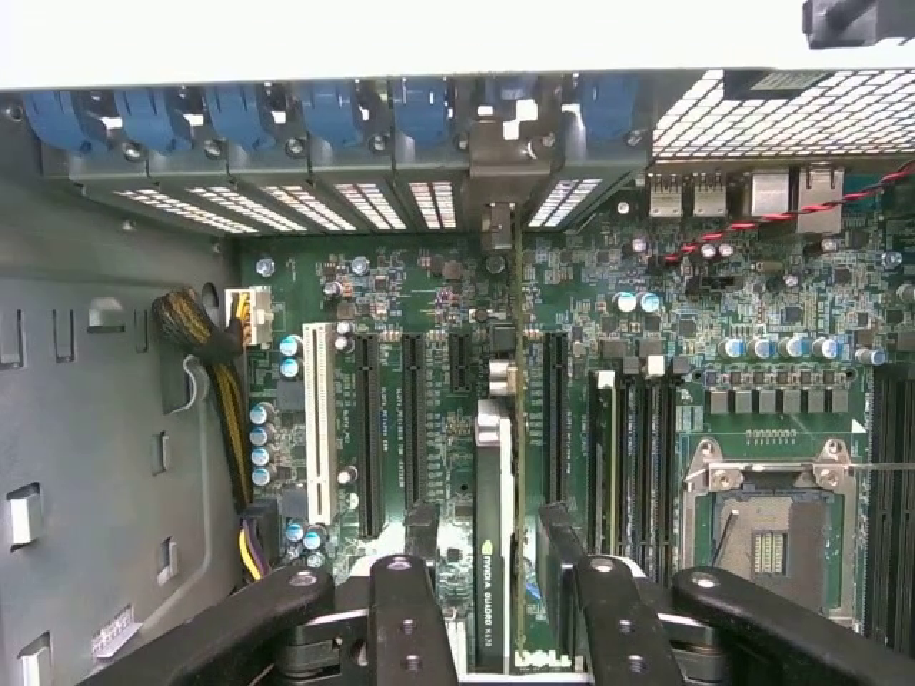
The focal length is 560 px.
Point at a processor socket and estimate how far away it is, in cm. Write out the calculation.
Position in the image: (774, 536)
Opposite edges: (681, 530), (855, 532)
Apparent size = √((855 − 681)² + (532 − 530)²) = 174 px
Physical size ≈ 7.8 cm
Distance = focal length × physical size ÷ apparent size = 560 × 7.8 ÷ 174 = 25.1 cm
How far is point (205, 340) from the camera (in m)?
0.184
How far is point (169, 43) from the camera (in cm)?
9.4
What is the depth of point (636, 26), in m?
0.092
